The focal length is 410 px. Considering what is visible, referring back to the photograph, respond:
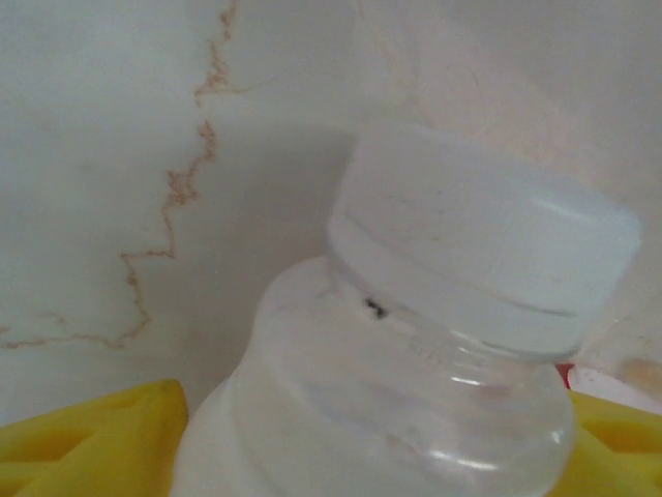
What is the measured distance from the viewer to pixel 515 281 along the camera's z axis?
7.6cm

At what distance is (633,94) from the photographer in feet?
0.286

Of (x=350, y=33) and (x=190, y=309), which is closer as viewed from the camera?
(x=350, y=33)

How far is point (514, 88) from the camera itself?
83 millimetres

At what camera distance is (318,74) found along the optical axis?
77mm

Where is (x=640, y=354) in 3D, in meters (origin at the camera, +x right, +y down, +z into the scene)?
(0.095, 0.033, 0.123)

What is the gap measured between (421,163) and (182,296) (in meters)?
0.060

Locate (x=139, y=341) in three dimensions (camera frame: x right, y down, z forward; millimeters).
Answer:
(-46, 22, 97)

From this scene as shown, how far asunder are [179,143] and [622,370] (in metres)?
0.141

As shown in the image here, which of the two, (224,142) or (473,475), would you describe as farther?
(224,142)

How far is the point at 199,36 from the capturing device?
0.072m

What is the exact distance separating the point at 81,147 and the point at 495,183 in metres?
0.079

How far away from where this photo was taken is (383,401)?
0.058 metres

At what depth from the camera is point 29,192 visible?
0.259ft

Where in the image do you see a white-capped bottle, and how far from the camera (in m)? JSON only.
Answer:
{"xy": [434, 343], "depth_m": 0.067}

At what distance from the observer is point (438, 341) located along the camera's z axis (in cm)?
6.7

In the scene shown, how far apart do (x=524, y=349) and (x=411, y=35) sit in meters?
0.062

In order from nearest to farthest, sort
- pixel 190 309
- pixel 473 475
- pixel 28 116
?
pixel 473 475 < pixel 28 116 < pixel 190 309
